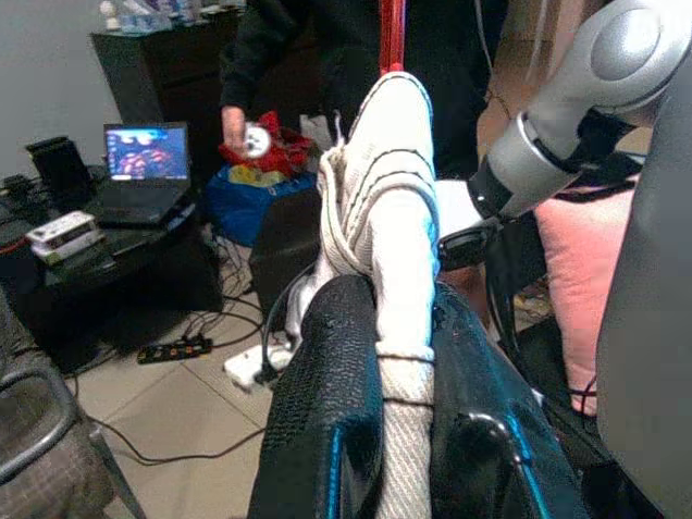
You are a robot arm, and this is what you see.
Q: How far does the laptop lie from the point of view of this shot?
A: about 138.1 cm
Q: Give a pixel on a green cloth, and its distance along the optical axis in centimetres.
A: The camera can't see the green cloth from here.
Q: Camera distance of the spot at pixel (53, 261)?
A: about 113.2 cm
